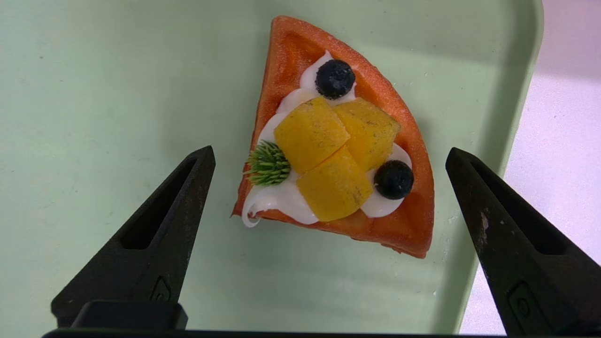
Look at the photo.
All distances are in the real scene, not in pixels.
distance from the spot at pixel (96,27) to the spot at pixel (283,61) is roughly 10 centimetres
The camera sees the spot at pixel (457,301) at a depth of 16 centimetres.
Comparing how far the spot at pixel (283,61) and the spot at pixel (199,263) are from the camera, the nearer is the spot at pixel (283,61).
